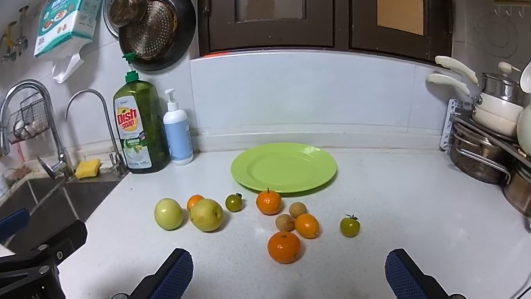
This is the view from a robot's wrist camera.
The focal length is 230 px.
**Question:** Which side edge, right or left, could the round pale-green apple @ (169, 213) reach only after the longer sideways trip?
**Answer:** Right

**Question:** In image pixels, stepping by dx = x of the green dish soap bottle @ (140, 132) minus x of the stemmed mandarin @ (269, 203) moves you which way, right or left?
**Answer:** Left

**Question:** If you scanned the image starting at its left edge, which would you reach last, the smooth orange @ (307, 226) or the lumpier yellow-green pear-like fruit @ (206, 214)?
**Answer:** The smooth orange

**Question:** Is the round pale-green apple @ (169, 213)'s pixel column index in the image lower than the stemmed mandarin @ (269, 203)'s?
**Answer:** Yes

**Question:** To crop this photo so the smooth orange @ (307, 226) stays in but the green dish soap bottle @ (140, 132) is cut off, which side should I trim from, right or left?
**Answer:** Left

